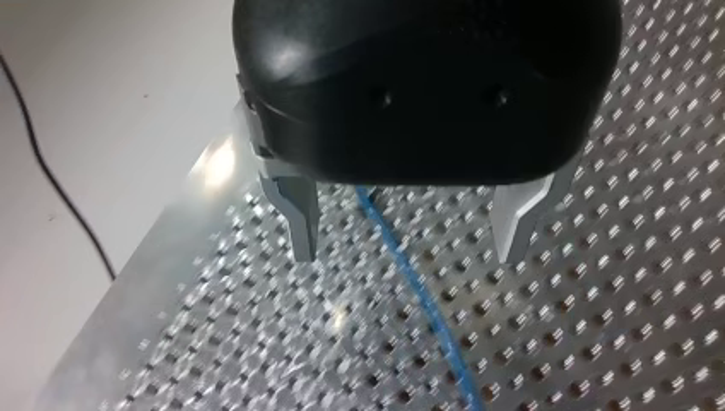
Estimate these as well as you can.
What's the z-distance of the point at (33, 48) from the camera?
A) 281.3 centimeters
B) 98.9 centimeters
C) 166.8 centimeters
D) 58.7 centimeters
C
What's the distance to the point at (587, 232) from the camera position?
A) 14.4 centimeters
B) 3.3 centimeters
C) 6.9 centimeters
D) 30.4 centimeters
D
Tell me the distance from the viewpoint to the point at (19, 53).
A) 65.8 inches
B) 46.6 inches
A
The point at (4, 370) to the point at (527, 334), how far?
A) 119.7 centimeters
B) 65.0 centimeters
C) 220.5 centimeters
A
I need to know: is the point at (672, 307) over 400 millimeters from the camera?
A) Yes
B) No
B
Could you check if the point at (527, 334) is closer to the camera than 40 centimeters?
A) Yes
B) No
A
